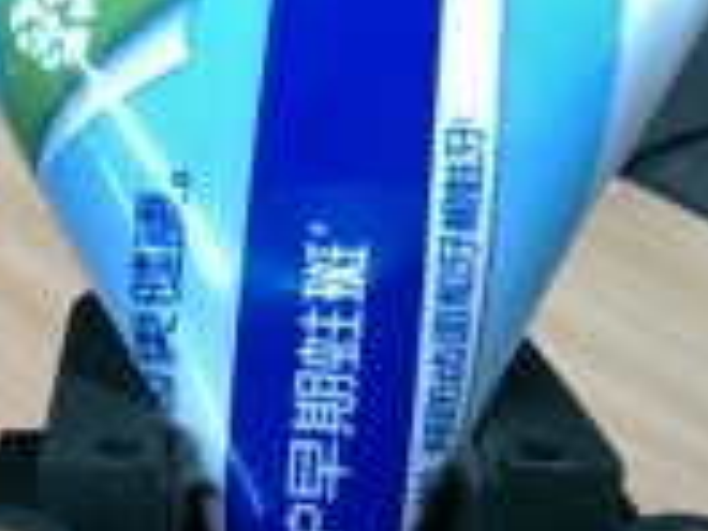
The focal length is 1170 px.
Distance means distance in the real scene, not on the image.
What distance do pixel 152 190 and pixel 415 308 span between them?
0.02 metres

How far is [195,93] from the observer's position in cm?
7.8

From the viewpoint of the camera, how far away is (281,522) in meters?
0.08

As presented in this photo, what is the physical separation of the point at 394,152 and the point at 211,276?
15 mm

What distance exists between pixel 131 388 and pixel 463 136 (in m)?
0.03

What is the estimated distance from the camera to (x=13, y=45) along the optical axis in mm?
78

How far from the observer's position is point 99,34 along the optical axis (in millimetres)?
78

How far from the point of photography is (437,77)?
0.259 ft

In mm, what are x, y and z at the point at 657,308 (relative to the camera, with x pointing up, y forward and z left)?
(-15, 406, -99)

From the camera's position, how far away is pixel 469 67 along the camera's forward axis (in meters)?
0.08

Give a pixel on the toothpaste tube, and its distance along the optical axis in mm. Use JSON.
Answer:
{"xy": [340, 227], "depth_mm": 79}

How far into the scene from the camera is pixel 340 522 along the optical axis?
81 mm

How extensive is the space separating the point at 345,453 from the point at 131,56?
0.100 feet

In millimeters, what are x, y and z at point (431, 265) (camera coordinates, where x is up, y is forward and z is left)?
(0, 80, -5)

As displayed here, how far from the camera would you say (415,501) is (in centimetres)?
8.2
